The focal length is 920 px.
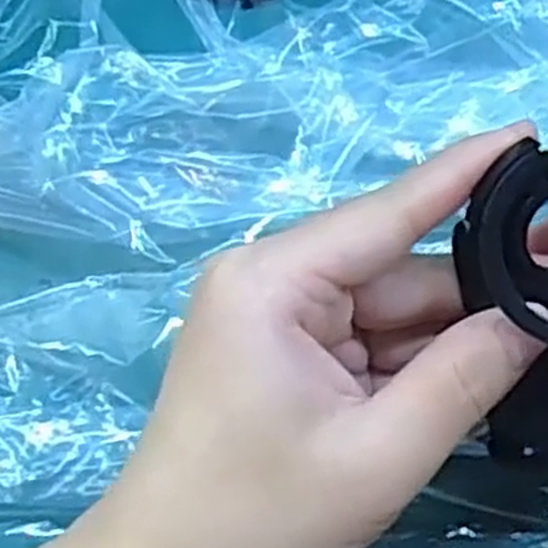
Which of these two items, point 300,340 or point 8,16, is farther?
point 8,16

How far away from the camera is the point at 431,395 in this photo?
21.1 cm

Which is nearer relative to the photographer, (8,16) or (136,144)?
(136,144)

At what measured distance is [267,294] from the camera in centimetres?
20.6

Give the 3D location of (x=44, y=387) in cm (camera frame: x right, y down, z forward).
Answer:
(-7.4, 3.7, 30.6)

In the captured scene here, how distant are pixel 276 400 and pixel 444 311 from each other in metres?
0.06

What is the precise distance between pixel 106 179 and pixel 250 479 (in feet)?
0.46

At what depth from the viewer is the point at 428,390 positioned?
21.1cm

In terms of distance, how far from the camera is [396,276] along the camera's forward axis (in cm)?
23.1

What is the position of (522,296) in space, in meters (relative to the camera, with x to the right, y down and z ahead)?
(0.059, 0.005, 0.218)

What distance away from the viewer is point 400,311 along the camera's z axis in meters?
0.23

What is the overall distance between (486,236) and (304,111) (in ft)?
0.37

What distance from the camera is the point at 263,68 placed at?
31.7cm

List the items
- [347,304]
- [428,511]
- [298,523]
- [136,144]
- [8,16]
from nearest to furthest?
[298,523]
[347,304]
[428,511]
[136,144]
[8,16]

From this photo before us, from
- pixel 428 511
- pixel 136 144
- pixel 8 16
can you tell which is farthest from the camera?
pixel 8 16

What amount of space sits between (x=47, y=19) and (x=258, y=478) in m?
0.21

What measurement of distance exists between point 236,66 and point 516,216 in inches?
5.41

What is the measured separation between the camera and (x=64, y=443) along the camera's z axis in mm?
295

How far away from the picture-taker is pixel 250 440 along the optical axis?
203mm

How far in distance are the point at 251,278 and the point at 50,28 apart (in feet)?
0.59

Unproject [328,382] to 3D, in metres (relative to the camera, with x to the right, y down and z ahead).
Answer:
(0.013, 0.025, 0.213)

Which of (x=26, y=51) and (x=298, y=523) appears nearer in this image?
(x=298, y=523)

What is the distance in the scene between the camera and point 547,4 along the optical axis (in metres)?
0.32
